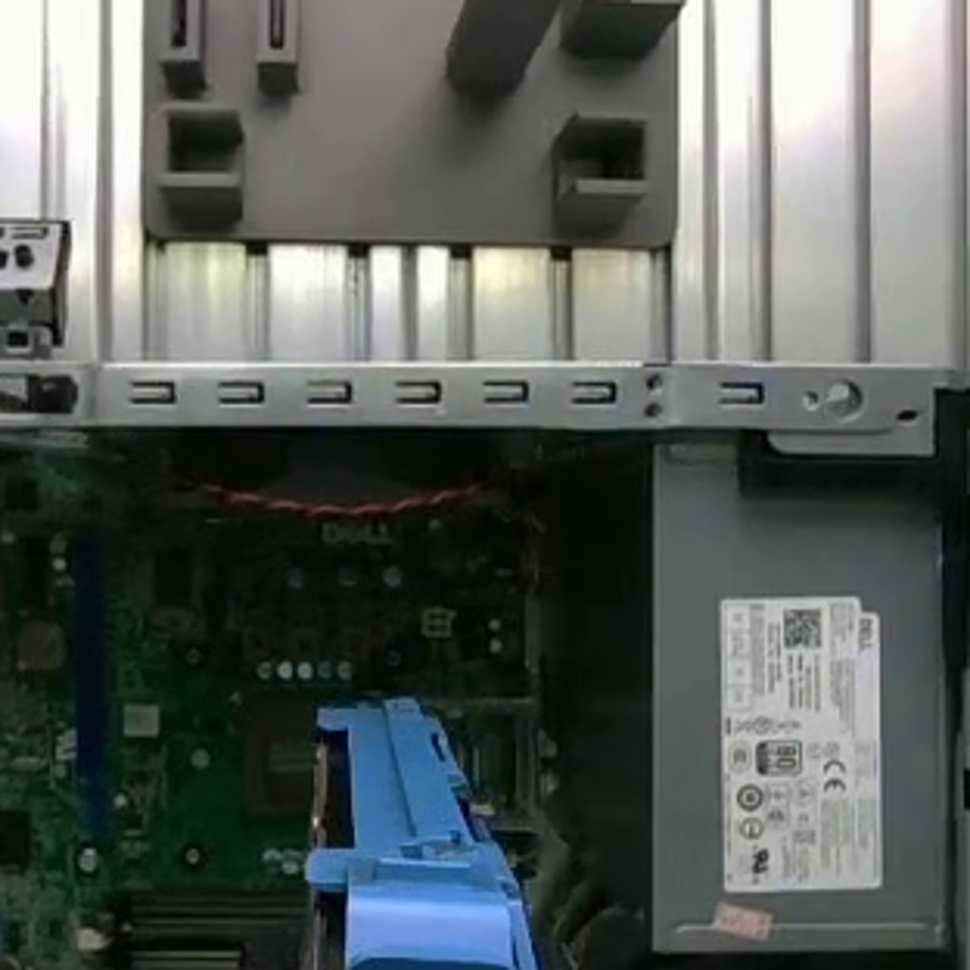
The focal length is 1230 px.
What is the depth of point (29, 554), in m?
0.455
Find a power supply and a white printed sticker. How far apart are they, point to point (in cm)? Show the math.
Power supply: at (800, 526), depth ≈ 32.4 cm
White printed sticker: at (800, 747), depth ≈ 32.4 cm
Difference across the image ≈ 5.8 cm
Depth difference = 32.4 - 32.4 = 0.0 cm
Straight-line distance = √(difference across the image² + depth difference²) = √(5.8² + 0.0²) = 5.8 cm
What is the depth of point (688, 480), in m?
0.323
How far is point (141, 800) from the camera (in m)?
0.459
